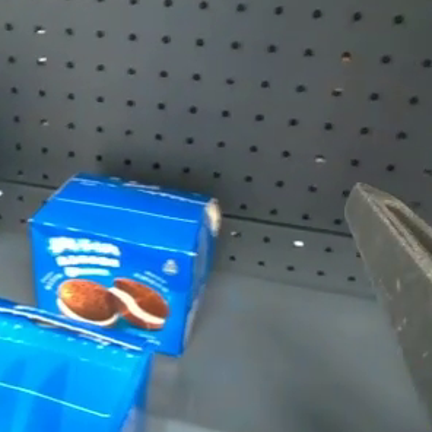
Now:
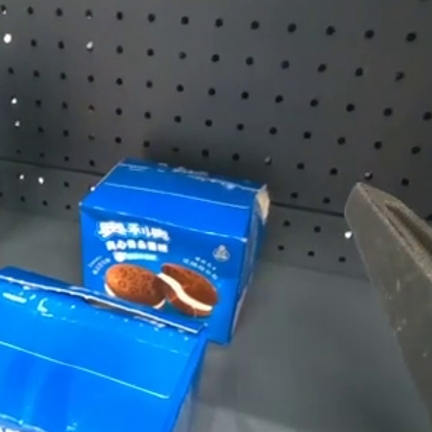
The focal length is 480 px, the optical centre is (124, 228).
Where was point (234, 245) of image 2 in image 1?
[182, 259]
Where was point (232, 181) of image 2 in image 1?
[182, 195]
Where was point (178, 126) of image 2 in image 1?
[129, 140]
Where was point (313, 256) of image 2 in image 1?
[263, 265]
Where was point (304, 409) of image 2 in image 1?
[253, 417]
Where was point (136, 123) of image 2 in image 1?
[88, 137]
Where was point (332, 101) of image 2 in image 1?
[280, 117]
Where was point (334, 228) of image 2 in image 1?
[283, 238]
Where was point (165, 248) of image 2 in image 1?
[117, 263]
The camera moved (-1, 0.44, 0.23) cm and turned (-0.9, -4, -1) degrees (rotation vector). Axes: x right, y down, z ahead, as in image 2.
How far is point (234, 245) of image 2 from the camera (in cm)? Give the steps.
Match in image 1: (182, 259)
Lens distortion: small
Corrected for the turn = (182, 259) rotated by (0.9, 4, 1) degrees = (216, 253)
Shift in x = 216 − 234 = -18 px
Pixels from centre = 216 − 124 = 92 px
Depth = (focal length × move right − pixels from centre × move ahead) ÷ shift = (480 × (-1) − 92 × 0.23) ÷ (-18) = (-480 − 21.16) ÷ (-18) = -501.16 ÷ (-18) = 27.8 cm
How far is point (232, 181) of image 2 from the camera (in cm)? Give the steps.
Match in image 1: (182, 195)
Lens distortion: small
Corrected for the turn = (182, 195) rotated by (0.9, 4, 1) degrees = (217, 188)
Shift in x = 217 − 232 = -15 px
Pixels from centre = 217 − 124 = 93 px
Depth = (focal length × move right − pixels from centre × move ahead) ÷ shift = (480 × (-1) − 93 × 0.23) ÷ (-15) = (-480 − 21.39) ÷ (-15) = -501.39 ÷ (-15) = 33.4 cm
